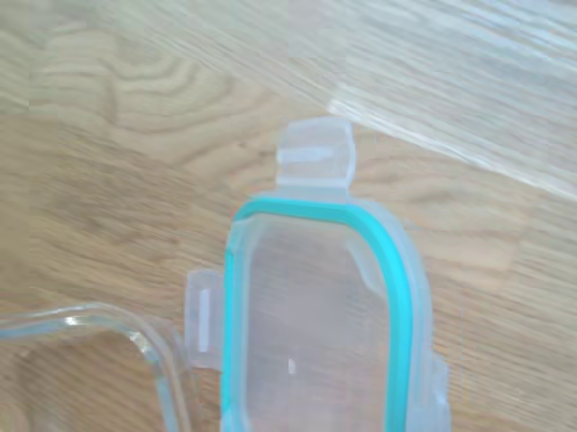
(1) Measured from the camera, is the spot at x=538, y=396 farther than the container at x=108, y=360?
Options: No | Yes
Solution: No
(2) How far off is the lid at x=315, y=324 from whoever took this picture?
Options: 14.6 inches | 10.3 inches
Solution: 10.3 inches
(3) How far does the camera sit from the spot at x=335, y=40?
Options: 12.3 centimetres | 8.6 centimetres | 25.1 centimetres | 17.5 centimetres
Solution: 25.1 centimetres
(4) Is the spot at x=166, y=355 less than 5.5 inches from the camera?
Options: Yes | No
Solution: No
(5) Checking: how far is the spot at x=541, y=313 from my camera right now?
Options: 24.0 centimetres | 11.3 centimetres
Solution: 24.0 centimetres
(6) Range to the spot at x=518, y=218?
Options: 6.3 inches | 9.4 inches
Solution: 9.4 inches
